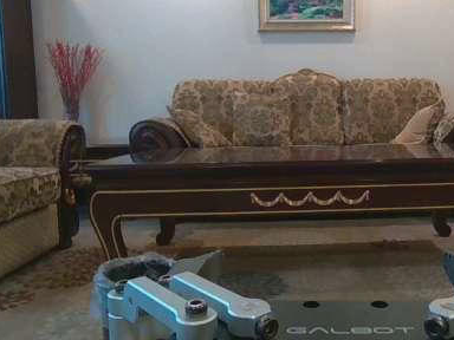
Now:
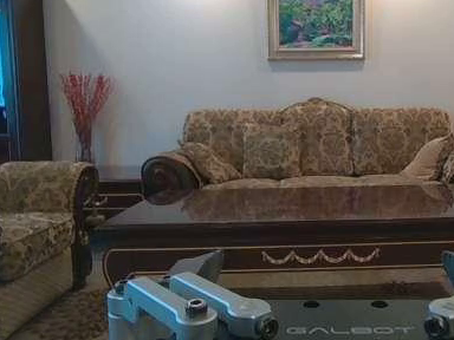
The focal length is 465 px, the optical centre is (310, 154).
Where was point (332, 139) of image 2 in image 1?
[323, 109]
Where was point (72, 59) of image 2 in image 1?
[59, 30]
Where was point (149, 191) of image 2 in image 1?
[137, 151]
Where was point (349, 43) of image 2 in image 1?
[339, 14]
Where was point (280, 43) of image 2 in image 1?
[271, 14]
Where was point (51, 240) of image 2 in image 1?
[36, 189]
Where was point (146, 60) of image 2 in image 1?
[134, 31]
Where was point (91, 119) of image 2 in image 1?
[79, 90]
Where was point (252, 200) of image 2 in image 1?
[241, 152]
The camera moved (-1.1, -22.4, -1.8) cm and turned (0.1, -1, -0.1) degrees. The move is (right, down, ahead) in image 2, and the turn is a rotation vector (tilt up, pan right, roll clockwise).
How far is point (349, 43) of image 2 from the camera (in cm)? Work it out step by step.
In image 1: (339, 14)
Lens distortion: small
Corrected for the turn = (339, 14) rotated by (-0.1, 1, 0.1) degrees = (347, 15)
Shift in y = 15 − 43 = -28 px
Pixels from centre = 15 − 154 = -139 px
Depth = (focal length × move down − pixels from centre × move ahead) ÷ shift = (465 × (-22.4) − (-139) × (-1.8)) ÷ (-28) = (-10416 − 250.2) ÷ (-28) = -10666.2 ÷ (-28) = 380.9 cm
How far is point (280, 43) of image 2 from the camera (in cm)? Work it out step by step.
In image 1: (271, 14)
Lens distortion: small
Corrected for the turn = (271, 14) rotated by (-0.1, 1, 0.1) degrees = (279, 15)
Shift in y = 15 − 43 = -28 px
Pixels from centre = 15 − 154 = -139 px
Depth = (focal length × move down − pixels from centre × move ahead) ÷ shift = (465 × (-22.4) − (-139) × (-1.8)) ÷ (-28) = (-10416 − 250.2) ÷ (-28) = -10666.2 ÷ (-28) = 380.9 cm
